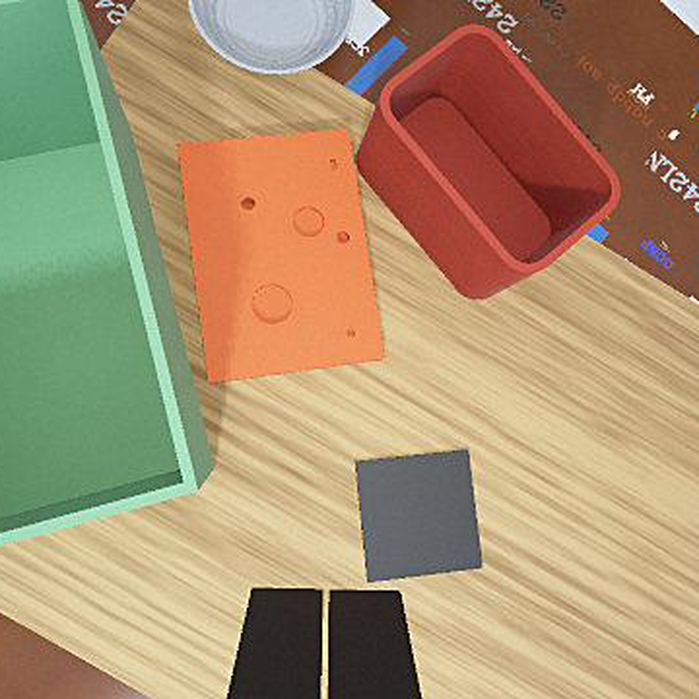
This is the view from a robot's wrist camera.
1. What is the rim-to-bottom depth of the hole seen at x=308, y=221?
roughly 0.5 cm
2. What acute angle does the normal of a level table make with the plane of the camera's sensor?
roughly 78 degrees
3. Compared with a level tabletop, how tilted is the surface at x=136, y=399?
roughly 0 degrees
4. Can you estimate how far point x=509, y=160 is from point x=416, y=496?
roughly 25.6 cm
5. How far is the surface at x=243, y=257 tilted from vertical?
roughly 90 degrees
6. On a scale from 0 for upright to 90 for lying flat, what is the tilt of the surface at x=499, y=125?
roughly 0 degrees
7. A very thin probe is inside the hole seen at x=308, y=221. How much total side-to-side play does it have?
roughly 2.3 cm
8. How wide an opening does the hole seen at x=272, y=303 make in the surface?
roughly 2.8 cm
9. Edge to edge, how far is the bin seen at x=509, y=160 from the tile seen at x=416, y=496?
roughly 11.0 cm
